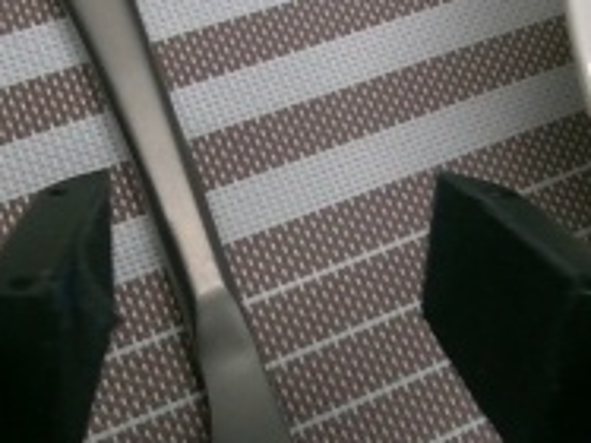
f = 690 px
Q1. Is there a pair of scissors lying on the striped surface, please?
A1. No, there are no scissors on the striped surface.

Q2. quick q: the spot @ x=165, y=153 under 8 cm from the cam?
A2. Nope.

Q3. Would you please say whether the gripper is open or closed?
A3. The gripper is open, with a gap between its two dark fingers.

Q4. how far away is the spot at pixel x=276, y=39 from the camera in this shot
In cm, please.
A4. Approximately 14.8 cm.

Q5. Between the spot at pixel x=500, y=200 and the spot at pixel x=304, y=273, which is nearer the lens?
A5. The spot at pixel x=500, y=200.

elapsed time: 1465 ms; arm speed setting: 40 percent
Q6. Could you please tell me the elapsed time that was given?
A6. The elapsed time given is 1465 ms.

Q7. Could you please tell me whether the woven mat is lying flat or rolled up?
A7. The woven mat is lying flat.

